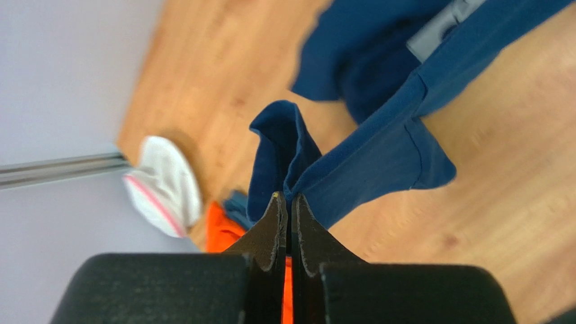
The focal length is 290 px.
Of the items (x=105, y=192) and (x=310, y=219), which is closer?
(x=310, y=219)

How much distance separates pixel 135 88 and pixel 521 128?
2.090ft

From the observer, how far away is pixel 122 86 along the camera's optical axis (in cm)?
57.4

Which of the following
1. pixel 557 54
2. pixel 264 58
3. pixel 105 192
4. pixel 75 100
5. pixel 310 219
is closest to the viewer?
pixel 310 219

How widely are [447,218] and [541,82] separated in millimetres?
165

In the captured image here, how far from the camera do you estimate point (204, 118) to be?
507 millimetres

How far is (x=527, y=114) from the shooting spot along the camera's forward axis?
28.7 cm

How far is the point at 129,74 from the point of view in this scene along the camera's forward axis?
0.568m

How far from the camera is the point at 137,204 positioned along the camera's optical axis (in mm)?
546

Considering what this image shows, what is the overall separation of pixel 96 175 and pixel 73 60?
0.870 feet

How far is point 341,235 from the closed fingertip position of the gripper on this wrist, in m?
0.281

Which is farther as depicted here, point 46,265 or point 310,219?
point 46,265

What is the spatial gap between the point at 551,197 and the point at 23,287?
68.9cm

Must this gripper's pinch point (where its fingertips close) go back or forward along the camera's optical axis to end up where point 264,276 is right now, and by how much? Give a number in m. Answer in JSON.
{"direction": "back", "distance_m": 0.108}

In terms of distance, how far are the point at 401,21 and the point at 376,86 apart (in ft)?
0.229

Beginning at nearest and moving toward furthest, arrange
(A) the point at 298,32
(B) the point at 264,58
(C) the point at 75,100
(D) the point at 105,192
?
1. (A) the point at 298,32
2. (B) the point at 264,58
3. (C) the point at 75,100
4. (D) the point at 105,192

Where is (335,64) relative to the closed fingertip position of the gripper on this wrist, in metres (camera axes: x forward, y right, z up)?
(0.195, 0.052, 0.138)

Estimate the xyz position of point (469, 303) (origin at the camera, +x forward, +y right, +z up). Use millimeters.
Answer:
(30, 18, -14)

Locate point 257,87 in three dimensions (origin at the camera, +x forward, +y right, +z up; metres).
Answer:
(0.444, -0.053, 0.118)

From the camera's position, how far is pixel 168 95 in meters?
0.544

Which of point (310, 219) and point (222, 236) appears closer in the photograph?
point (310, 219)

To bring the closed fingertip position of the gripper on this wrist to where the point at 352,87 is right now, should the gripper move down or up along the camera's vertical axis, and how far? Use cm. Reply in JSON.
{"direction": "up", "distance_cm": 10.9}

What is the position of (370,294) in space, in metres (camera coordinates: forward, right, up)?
(0.031, 0.008, -0.014)

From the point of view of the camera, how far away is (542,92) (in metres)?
0.279

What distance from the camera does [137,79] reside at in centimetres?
58.4

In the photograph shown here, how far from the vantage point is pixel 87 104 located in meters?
0.547

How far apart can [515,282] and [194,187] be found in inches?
18.07
